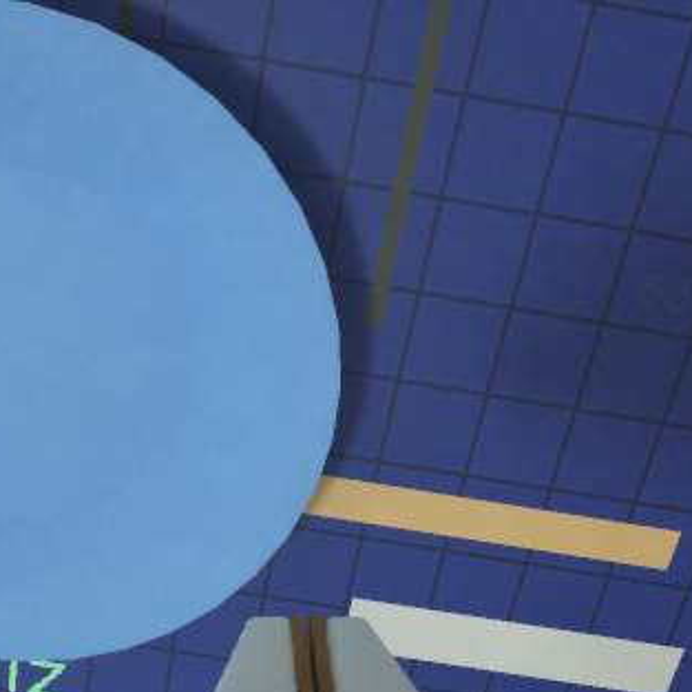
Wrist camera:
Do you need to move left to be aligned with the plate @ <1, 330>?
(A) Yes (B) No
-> A
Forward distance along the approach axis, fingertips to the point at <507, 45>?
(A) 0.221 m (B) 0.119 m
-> B
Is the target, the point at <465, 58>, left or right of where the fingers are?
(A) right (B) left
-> A
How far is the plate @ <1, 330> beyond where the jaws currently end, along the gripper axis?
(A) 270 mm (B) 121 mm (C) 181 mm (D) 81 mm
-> B
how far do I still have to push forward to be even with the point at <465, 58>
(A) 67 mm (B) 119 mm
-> B
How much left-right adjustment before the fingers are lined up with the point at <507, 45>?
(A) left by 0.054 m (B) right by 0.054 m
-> B
